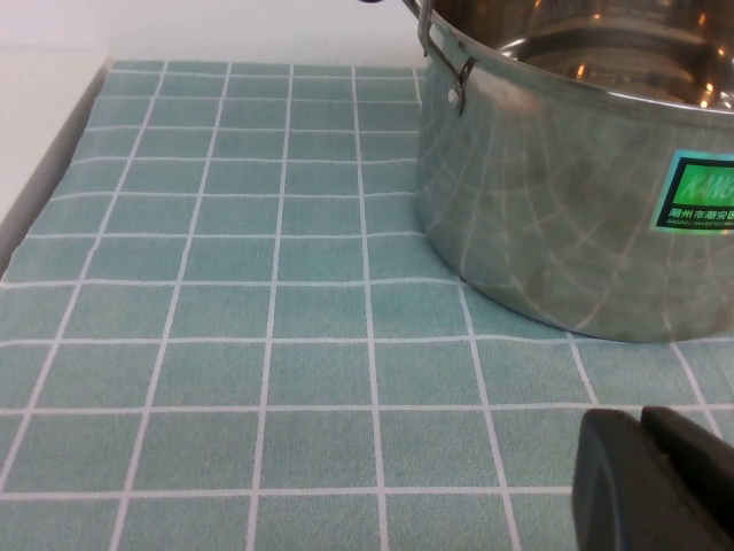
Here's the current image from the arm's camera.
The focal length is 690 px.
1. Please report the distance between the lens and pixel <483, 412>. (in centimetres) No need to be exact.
Around 31 centimetres.
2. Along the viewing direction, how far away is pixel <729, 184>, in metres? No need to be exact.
It's 0.28 metres away.
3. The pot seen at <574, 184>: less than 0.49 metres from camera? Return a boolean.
true
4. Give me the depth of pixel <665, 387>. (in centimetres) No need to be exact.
It's roughly 33 centimetres from the lens.
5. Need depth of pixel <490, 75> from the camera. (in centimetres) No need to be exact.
Somewhere near 30 centimetres.
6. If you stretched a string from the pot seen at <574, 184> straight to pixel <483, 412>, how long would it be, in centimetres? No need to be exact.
That's roughly 11 centimetres.
